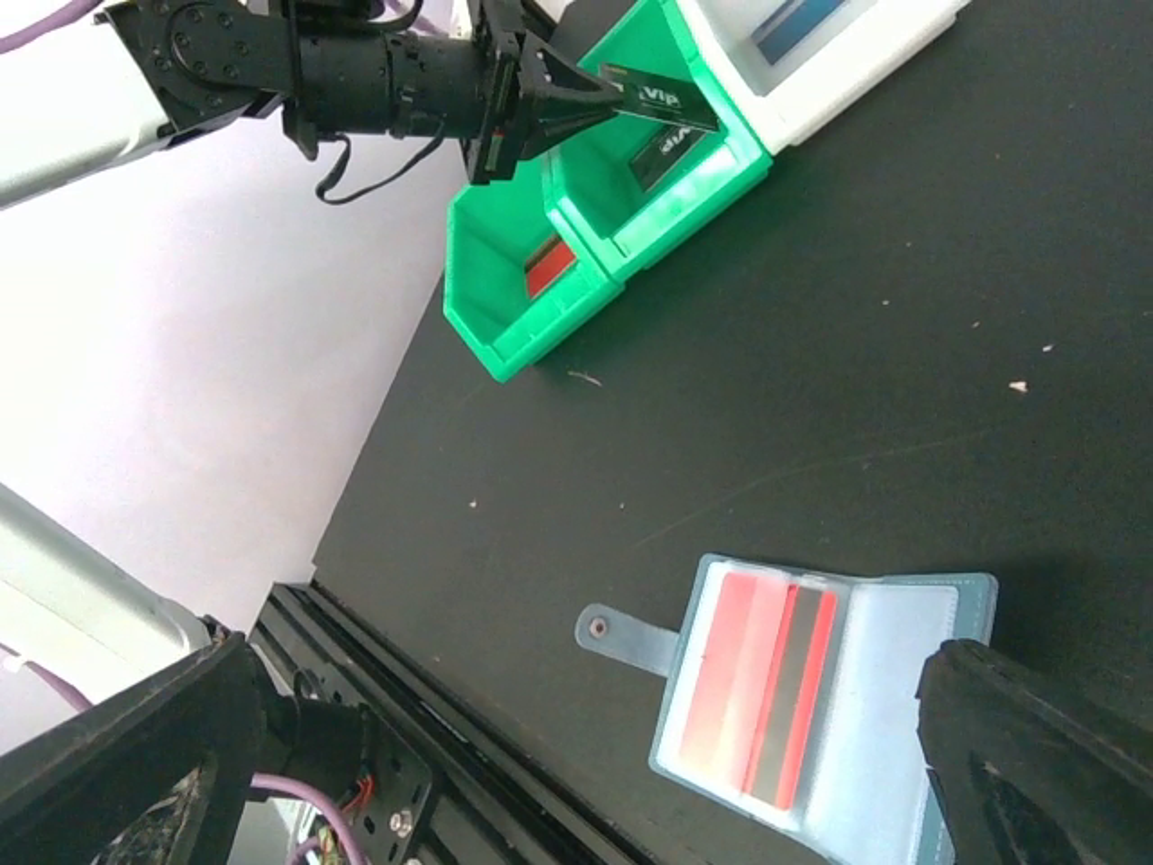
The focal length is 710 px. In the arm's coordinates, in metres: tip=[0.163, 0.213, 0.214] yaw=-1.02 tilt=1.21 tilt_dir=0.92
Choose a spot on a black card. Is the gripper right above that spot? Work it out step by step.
Black card: pixel (654, 98)
Going straight down, the gripper lands at: (1052, 818)
Gap right in the picture ≈ -0.067 m
Gap up in the picture ≈ 0.401 m
Picture right, in the arm's axes = (cos(yaw), sin(yaw)) = (cos(-1.02), sin(-1.02)) = (0.523, -0.852)
Picture up, in the arm's axes = (-sin(yaw), cos(yaw)) = (0.852, 0.523)
Move = gap right × picture right + gap up × picture up = -0.067 × (0.523, -0.852) + 0.401 × (0.852, 0.523) = (0.307, 0.267) m
New position = tip + move = (0.163, 0.213) + (0.307, 0.267) = (0.470, 0.480) m
Length of the move = √(0.307² + 0.267²) = 0.407 m
Lined up (within 0.02 m)? 0.407 ≥ 0.02, so no
